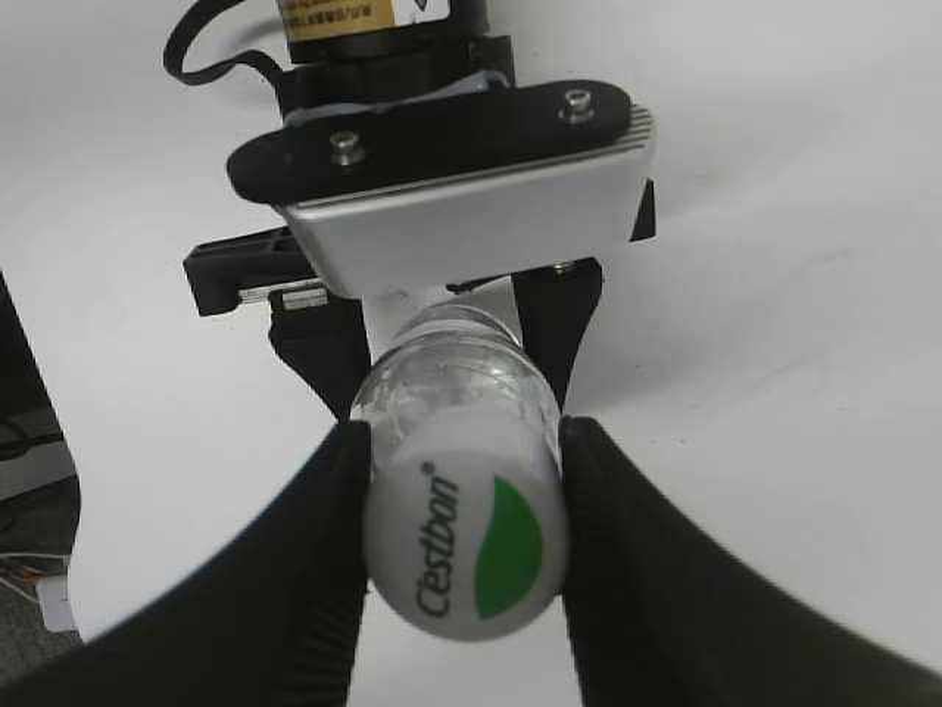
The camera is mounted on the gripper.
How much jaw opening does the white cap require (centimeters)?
about 2.9 centimetres
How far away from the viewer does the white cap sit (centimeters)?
about 10.1 centimetres
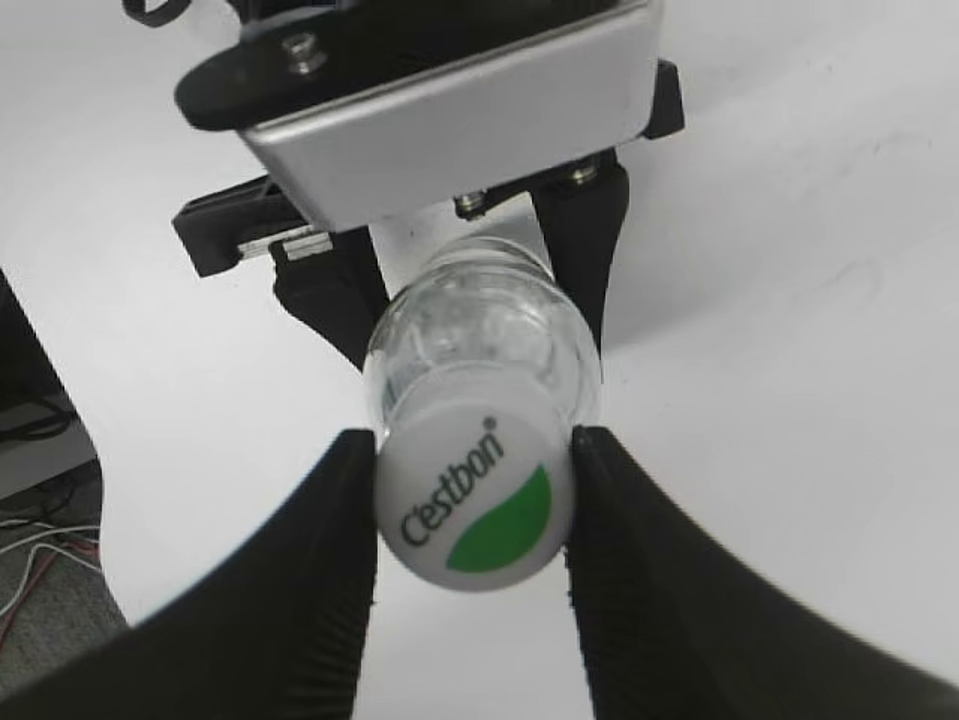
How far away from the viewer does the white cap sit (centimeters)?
about 10.5 centimetres
